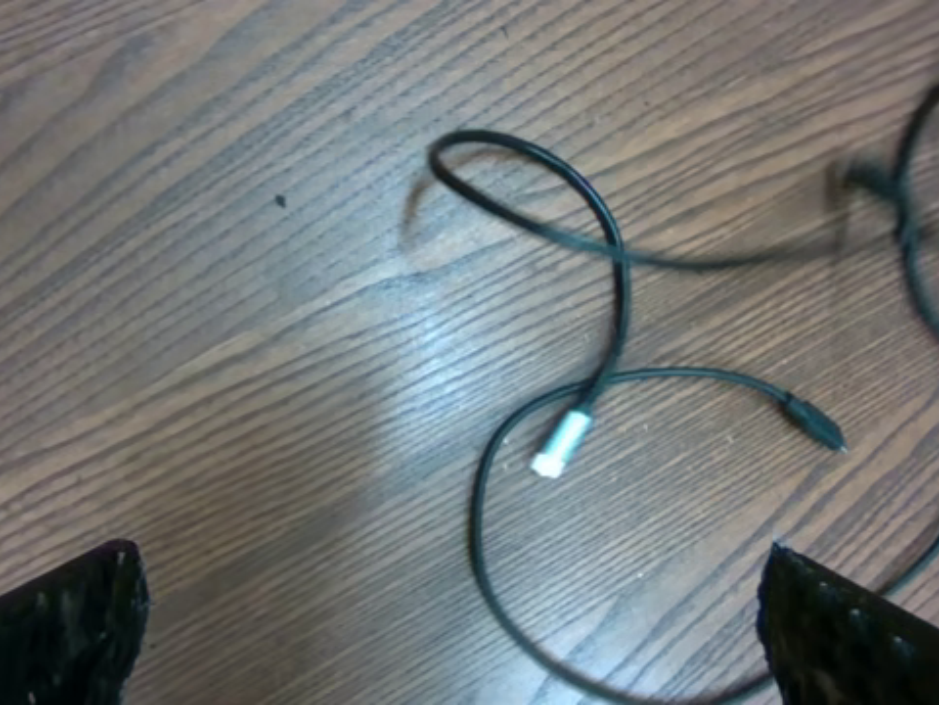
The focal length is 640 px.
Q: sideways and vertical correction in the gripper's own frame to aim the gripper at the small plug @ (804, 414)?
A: right 15.0 cm, then down 7.3 cm
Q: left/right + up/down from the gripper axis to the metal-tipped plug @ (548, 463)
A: right 3.5 cm, then down 8.0 cm
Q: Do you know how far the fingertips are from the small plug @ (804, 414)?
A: 23.4 cm
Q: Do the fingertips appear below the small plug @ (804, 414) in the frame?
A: yes
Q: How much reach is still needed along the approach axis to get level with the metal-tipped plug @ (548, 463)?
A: 13.9 cm
